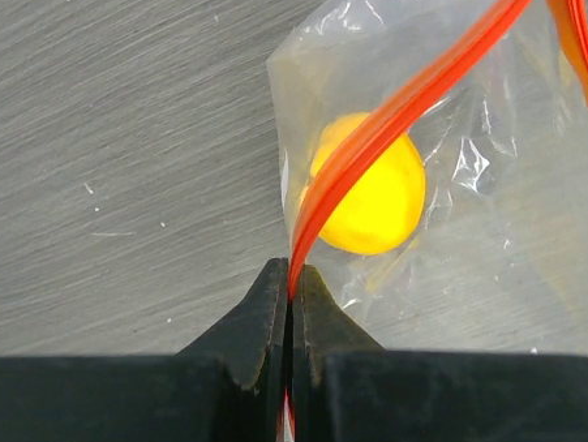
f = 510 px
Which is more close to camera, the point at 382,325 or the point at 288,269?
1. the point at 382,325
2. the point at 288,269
2. the point at 288,269
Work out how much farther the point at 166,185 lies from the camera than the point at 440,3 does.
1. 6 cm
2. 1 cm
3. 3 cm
1. 6 cm
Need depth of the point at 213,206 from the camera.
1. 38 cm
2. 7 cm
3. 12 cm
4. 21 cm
1. 38 cm
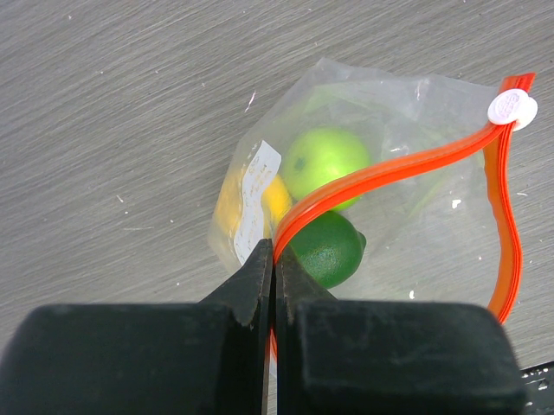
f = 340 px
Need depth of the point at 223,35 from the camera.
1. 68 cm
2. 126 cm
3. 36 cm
3. 36 cm
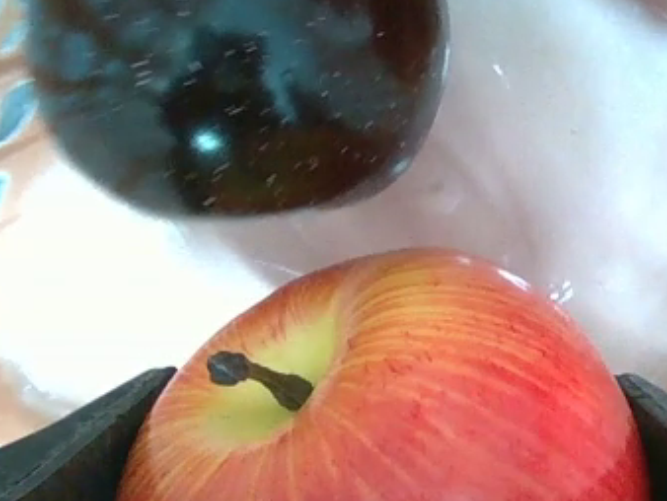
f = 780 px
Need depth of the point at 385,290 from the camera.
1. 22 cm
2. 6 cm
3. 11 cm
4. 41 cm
3. 11 cm
